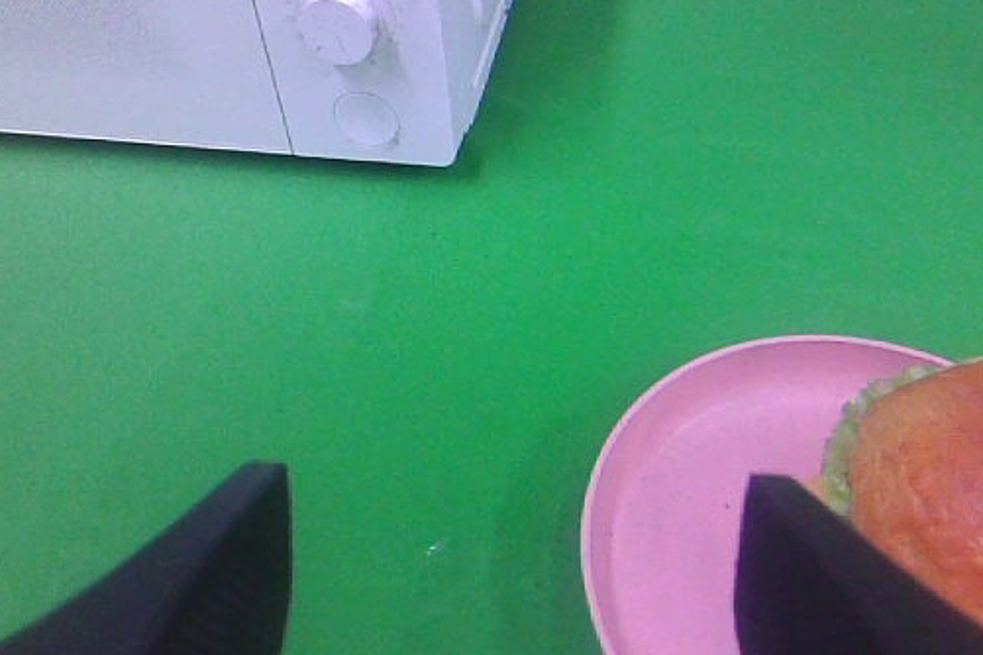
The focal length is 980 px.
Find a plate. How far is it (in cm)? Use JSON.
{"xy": [750, 406], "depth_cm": 42.6}
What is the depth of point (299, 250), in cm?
52.6
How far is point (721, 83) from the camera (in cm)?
58.8
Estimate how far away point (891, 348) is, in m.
0.417
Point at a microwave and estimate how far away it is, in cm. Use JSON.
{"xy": [301, 2], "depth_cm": 46.6}
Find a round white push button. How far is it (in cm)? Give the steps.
Pixel: (367, 116)
Edges: (336, 119), (397, 119)
Size in the image = 397 - 336 = 61 px
True size ~ 3.3 cm
Distance from the camera = focal length * true size / size in the image = 980 * 3.3 / 61 = 53.0 cm
